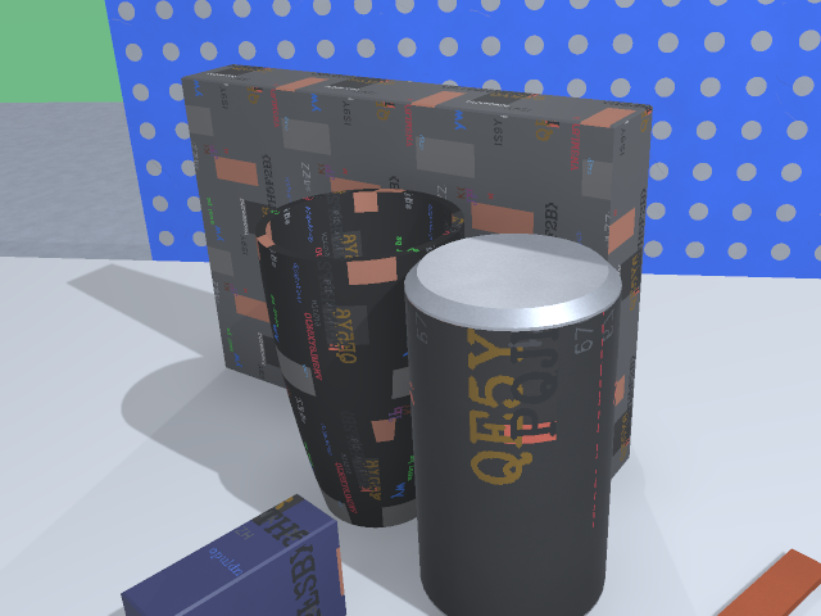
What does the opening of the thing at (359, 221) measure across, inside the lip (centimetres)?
7
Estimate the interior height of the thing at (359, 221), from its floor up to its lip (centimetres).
11
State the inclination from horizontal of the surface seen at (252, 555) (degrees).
0
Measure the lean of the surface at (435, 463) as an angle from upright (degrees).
0
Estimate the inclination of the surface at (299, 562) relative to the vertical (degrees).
0
